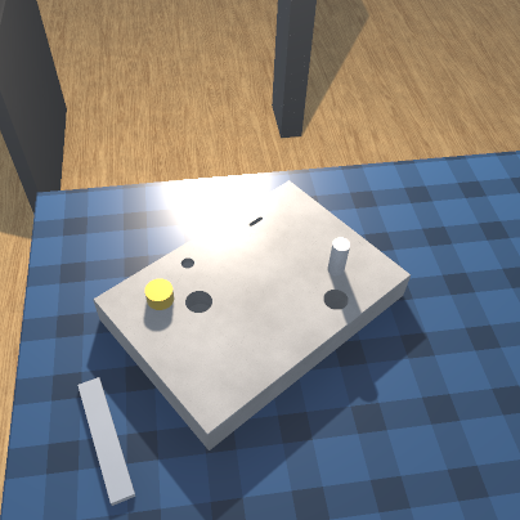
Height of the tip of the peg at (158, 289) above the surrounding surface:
13 millimetres
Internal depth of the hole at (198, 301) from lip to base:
19 millimetres
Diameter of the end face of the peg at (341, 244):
14 millimetres
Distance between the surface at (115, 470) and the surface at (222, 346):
117 millimetres
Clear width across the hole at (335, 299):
20 millimetres
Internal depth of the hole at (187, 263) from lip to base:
6 millimetres
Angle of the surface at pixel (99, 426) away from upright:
90°
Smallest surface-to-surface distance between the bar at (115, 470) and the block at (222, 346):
30 millimetres
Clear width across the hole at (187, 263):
11 millimetres
